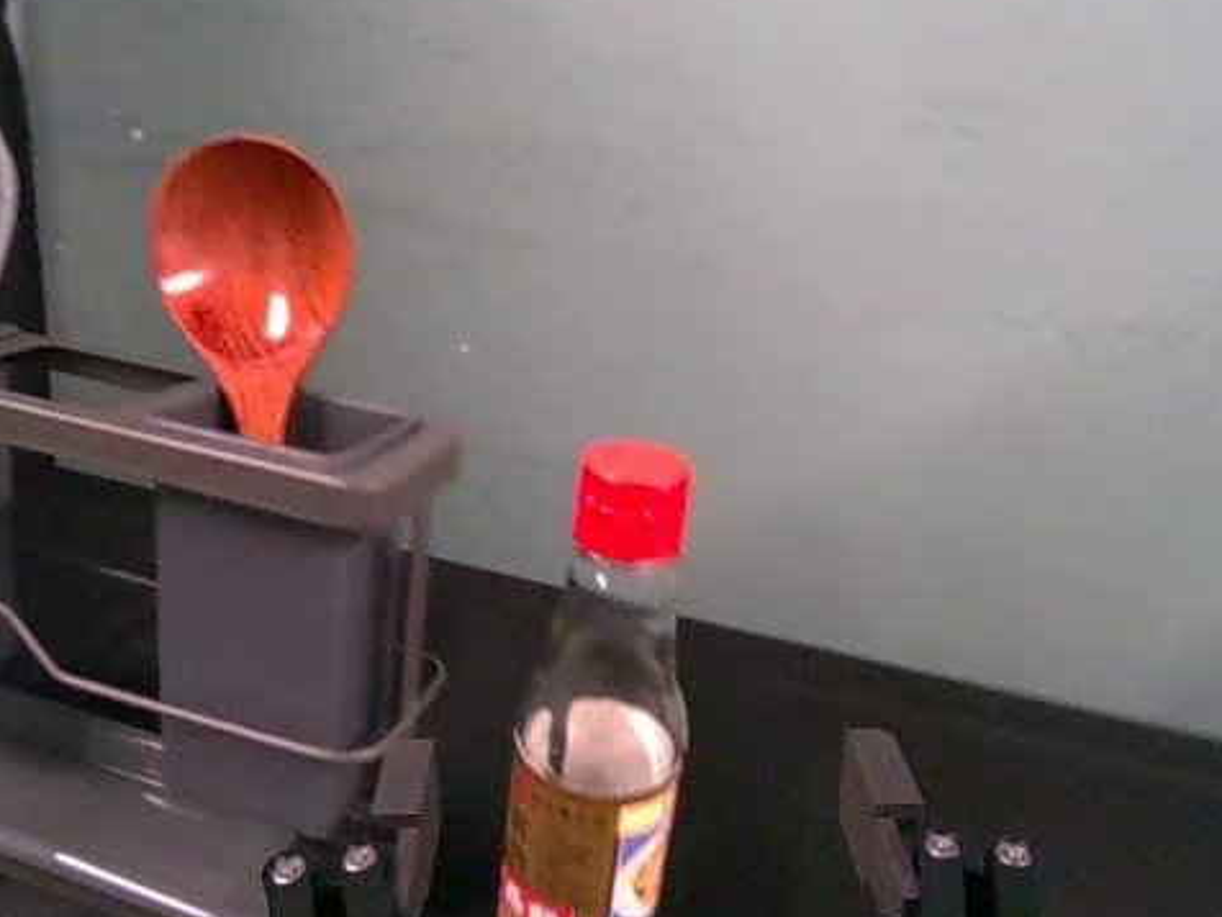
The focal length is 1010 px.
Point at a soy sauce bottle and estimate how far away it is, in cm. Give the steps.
Location: (604, 715)
Opposite edges: (524, 705), (686, 733)
Size in pixels = √((686 - 524)² + (733 - 705)²) = 164 px
Real size ≈ 4.5 cm
Distance from the camera = focal length · real size / size in pixels = 1010 · 4.5 / 164 = 27.7 cm
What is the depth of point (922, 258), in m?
0.76
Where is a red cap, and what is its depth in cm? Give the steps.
Location: (637, 481)
Opposite edges: (625, 561), (641, 442)
Size in pixels = √((641 - 625)² + (561 - 442)²) = 120 px
Real size ≈ 3.2 cm
Distance from the camera = focal length · real size / size in pixels = 1010 · 3.2 / 120 = 26.9 cm
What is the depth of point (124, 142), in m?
0.92
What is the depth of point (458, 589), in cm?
55.1
